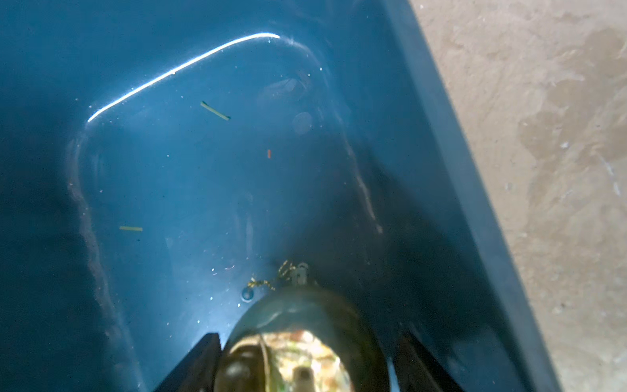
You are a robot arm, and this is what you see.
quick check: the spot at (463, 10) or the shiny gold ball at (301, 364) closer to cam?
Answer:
I'd say the shiny gold ball at (301, 364).
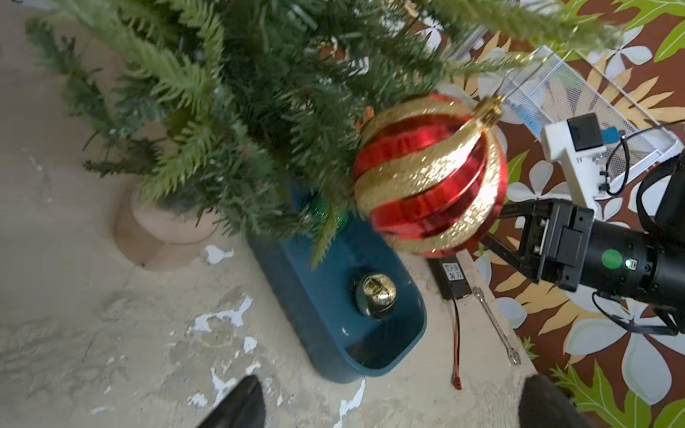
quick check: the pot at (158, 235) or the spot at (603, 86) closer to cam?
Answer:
I'd say the pot at (158, 235).
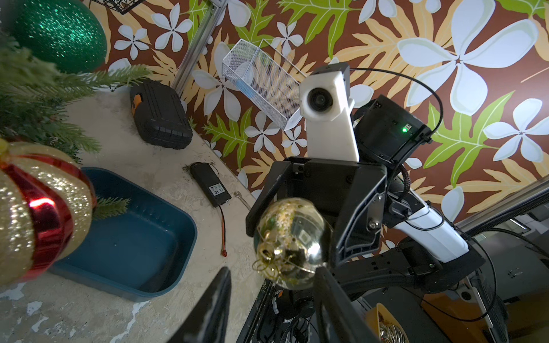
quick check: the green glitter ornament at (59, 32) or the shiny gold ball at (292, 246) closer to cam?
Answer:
I'd say the shiny gold ball.
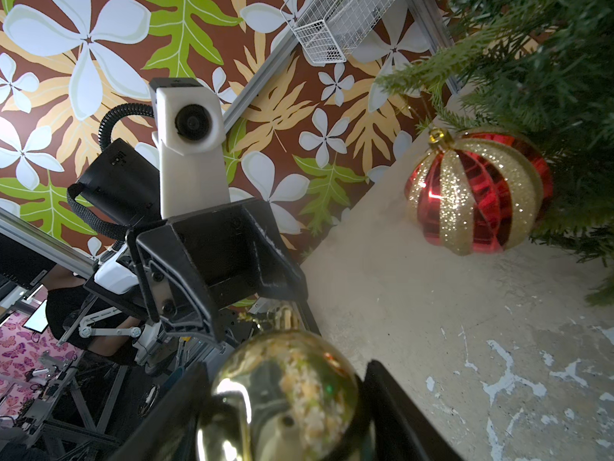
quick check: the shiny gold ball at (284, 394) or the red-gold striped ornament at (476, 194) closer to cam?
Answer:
I'd say the shiny gold ball.
